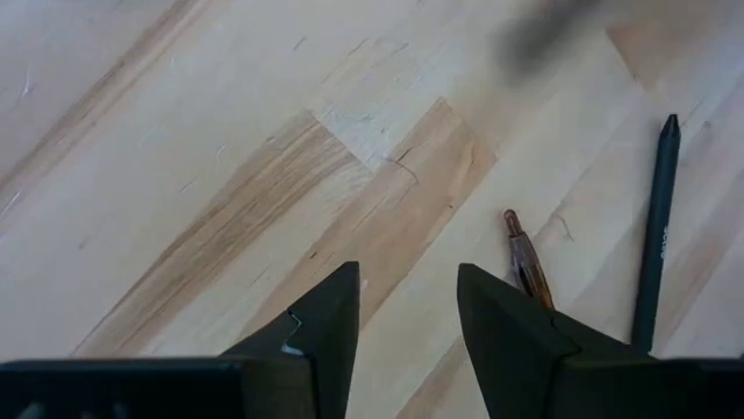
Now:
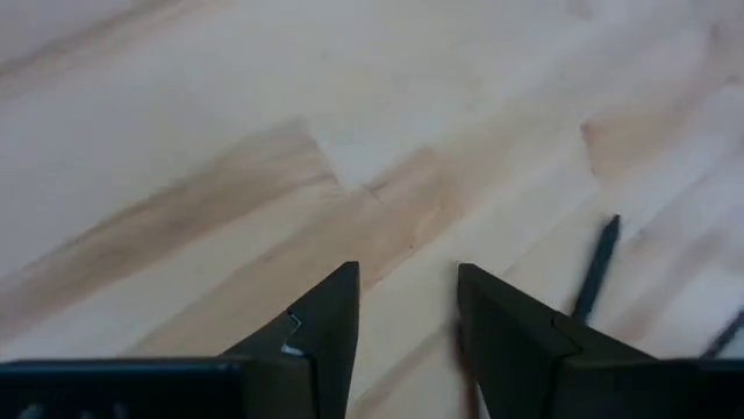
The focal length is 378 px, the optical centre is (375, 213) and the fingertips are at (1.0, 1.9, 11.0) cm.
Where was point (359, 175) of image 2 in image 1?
[380, 149]
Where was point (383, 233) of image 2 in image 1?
[418, 200]
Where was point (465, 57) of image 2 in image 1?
out of view
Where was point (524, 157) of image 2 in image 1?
[549, 82]
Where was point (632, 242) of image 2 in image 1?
[699, 138]
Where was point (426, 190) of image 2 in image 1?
[451, 145]
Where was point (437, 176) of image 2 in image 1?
[461, 128]
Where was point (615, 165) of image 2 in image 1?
[657, 63]
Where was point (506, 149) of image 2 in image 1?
[526, 79]
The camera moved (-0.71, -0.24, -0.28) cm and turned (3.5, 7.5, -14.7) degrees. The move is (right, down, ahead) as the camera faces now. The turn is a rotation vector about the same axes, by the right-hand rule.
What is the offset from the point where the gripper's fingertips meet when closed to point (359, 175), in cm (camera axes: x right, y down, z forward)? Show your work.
Match in image 1: (380, 149)
Lens distortion: small
Corrected for the turn = (380, 149) rotated by (-3.5, -7.5, 14.7) degrees = (344, 169)
Parallax in x = 344 − 359 = -15 px
Pixels from centre = 344 − 375 = -31 px
Depth = (focal length × move right − pixels from centre × move ahead) / parallax = (378 × (-0.71) − (-31) × (-0.28)) / (-15) = (-268.38 − 8.68) / (-15) = -277.06 / (-15) = 18.5 cm
Right of the camera = (x − centre x) × depth / focal length = (359 − 375) × 18.5 / 378 = -0.8 cm
Down from the camera = (y − centre y) × depth / focal length = (175 − 213) × 18.5 / 378 = -1.9 cm
From the fingertips = (right, down, depth) − fingertips = (-0.8, -1.9, 18.5) − (1.0, 1.9, 11.0) = (-1.8, -3.8, 7.5) cm
Would closing now pinch that exact spot? no
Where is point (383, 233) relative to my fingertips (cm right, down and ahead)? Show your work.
Match in image 1: (418, 200)
Lens distortion: small
Corrected for the turn = (418, 200) rotated by (-3.5, -7.5, 14.7) degrees = (368, 228)
Parallax in x = 368 − 383 = -15 px
Pixels from centre = 368 − 375 = -7 px
Depth = (focal length × move right − pixels from centre × move ahead) / parallax = (378 × (-0.71) − (-7) × (-0.28)) / (-15) = (-268.38 − 1.96) / (-15) = -270.34 / (-15) = 18.0 cm
Right of the camera = (x − centre x) × depth / focal length = (383 − 375) × 18.0 / 378 = 0.4 cm
Down from the camera = (y − centre y) × depth / focal length = (233 − 213) × 18.0 / 378 = 1.0 cm
From the fingertips = (right, down, depth) − fingertips = (0.4, 1.0, 18.0) − (1.0, 1.9, 11.0) = (-0.6, -0.9, 7.0) cm
Would closing now pinch that exact spot? no
